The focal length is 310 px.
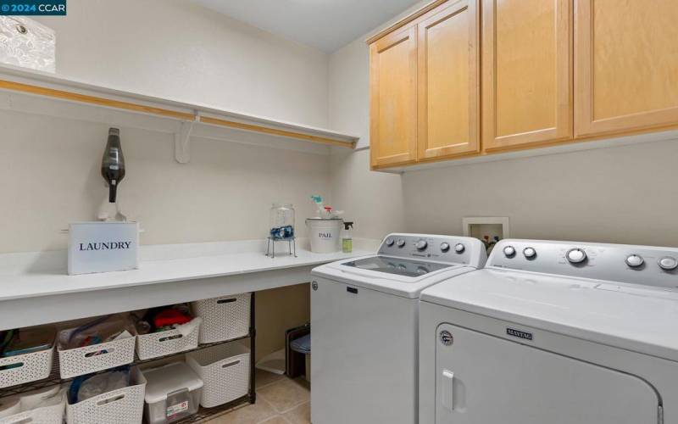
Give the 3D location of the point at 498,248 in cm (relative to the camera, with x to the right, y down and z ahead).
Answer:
(78, 18, 154)

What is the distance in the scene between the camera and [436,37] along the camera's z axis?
1710mm

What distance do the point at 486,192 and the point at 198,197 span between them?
1923mm

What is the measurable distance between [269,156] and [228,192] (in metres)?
0.46

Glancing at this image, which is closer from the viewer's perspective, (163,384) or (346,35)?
(163,384)

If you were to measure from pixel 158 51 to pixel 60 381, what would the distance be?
197 centimetres

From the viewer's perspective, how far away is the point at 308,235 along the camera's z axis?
2.60 m

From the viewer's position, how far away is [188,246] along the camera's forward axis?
2174 millimetres

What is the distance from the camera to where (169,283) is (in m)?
1.55

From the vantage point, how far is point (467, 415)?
3.38ft

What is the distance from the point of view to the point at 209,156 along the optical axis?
2.30m

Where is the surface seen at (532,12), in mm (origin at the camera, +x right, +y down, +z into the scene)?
(836, -862, 1359)

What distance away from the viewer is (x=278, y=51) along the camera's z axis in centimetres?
265

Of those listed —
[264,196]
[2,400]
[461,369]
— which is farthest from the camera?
[264,196]

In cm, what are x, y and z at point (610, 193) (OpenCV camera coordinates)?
(125, -8, 145)

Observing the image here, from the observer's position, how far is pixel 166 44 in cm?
212

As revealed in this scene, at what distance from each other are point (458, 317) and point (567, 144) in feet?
2.98

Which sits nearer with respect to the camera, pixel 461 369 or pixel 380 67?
pixel 461 369

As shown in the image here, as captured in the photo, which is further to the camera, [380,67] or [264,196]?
[264,196]

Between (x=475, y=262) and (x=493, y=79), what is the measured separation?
882 millimetres

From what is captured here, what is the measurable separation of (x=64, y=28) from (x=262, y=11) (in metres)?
1.20

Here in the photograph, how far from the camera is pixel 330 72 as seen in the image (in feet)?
9.71

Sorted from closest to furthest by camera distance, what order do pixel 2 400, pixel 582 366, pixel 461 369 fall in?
pixel 582 366 < pixel 461 369 < pixel 2 400
